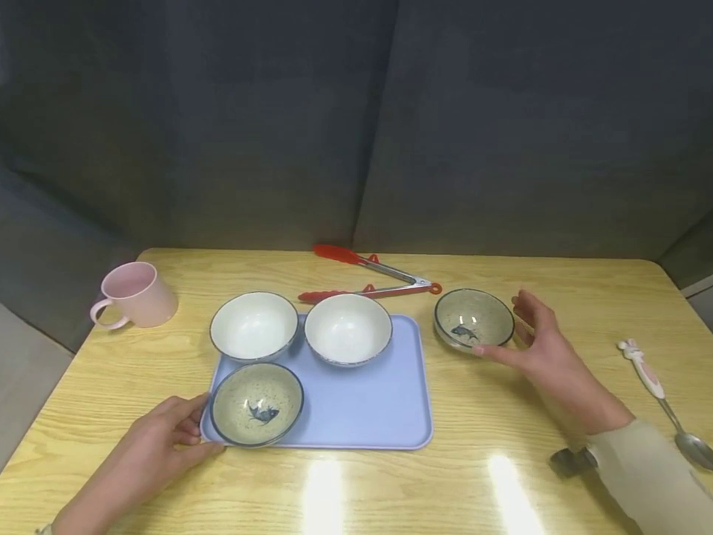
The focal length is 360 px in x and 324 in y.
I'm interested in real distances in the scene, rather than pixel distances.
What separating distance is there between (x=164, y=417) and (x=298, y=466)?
173 millimetres

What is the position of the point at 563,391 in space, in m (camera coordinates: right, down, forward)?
(0.227, 0.151, 0.409)

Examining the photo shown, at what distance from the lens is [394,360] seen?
0.540 meters

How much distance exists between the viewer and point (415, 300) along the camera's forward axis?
0.616 m

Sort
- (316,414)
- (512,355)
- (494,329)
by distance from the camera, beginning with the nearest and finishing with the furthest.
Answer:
(512,355), (316,414), (494,329)

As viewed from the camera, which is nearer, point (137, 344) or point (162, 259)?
point (137, 344)

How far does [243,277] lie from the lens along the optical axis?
0.672 meters

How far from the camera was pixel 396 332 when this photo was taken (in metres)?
0.569

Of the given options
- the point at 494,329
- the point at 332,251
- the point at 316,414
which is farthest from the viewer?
the point at 332,251

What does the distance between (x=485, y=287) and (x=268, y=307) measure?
0.366m

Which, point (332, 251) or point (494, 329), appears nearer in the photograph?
point (494, 329)

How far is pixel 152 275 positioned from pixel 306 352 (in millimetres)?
273

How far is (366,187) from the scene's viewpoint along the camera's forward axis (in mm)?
522

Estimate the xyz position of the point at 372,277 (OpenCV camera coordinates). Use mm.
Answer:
(29, 21, 673)

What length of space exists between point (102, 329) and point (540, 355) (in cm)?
65.3

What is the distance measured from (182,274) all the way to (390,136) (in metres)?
0.479

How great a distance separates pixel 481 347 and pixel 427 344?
0.359 feet

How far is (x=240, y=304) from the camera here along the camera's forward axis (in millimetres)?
548

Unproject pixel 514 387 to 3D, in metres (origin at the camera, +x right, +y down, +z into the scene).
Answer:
(0.223, 0.189, 0.525)

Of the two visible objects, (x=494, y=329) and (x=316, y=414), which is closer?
(x=316, y=414)

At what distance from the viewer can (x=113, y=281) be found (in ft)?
1.755

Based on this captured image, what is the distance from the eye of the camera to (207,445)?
43.4cm

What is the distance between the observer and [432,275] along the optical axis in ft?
2.192
